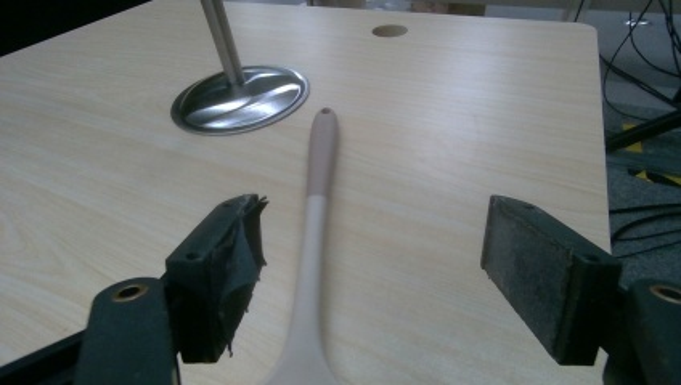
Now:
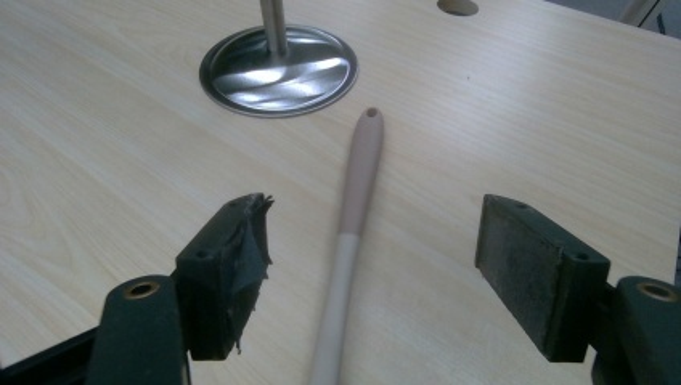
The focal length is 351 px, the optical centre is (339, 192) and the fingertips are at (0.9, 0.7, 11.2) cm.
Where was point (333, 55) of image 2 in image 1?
[286, 82]
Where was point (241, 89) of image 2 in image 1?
[210, 118]
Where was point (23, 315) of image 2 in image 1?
[18, 322]
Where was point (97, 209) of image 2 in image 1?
[86, 227]
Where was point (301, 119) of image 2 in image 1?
[263, 130]
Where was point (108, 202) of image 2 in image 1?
[96, 220]
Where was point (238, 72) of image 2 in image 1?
[206, 107]
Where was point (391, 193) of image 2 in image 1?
[353, 169]
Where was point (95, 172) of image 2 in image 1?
[82, 200]
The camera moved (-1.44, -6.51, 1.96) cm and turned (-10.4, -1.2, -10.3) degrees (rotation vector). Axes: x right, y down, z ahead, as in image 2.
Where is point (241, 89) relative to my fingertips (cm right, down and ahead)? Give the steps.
Same point in image 1: (210, 118)
Lens distortion: small
With the camera's turn undone = (210, 118) rotated by (10.4, 1.2, 10.3) degrees = (232, 26)
Disparity in y = 26 - 89 = -63 px
Pixels from centre = 26 - 192 = -166 px
Depth = (focal length × move down - pixels from centre × move ahead) / disparity = (351 × (-6.51) - (-166) × 1.96) / (-63) = (-2285.01 - (-325.36)) / (-63) = -1959.65 / (-63) = 31.1 cm
Right of the camera = (x - centre x) × depth / focal length = (241 - 339) × 31.1 / 351 = -8.7 cm
Down from the camera = (y - centre y) × depth / focal length = (89 - 192) × 31.1 / 351 = -9.1 cm
Offset = (right, down, depth) - fingertips = (-8.7, -9.1, 31.1) - (0.9, 0.7, 11.2) = (-9.6, -9.8, 19.9) cm
If I closed now, would that point be between the fingertips? no
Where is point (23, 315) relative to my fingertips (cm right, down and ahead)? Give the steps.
Same point in image 1: (18, 322)
Lens distortion: small
With the camera's turn undone = (18, 322) rotated by (10.4, 1.2, 10.3) degrees = (30, 197)
Disparity in y = 197 - 315 = -118 px
Pixels from centre = 197 - 192 = 5 px
Depth = (focal length × move down - pixels from centre × move ahead) / disparity = (351 × (-6.51) - 5 × 1.96) / (-118) = (-2285.01 - 9.8) / (-118) = -2294.81 / (-118) = 19.4 cm
Right of the camera ≈ -17.7 cm
Down from the camera ≈ 6.9 cm
Offset = (right, down, depth) - fingertips = (-17.7, 6.9, 19.4) - (0.9, 0.7, 11.2) = (-18.6, 6.2, 8.2) cm
If I closed now, would that point be between the fingertips? no
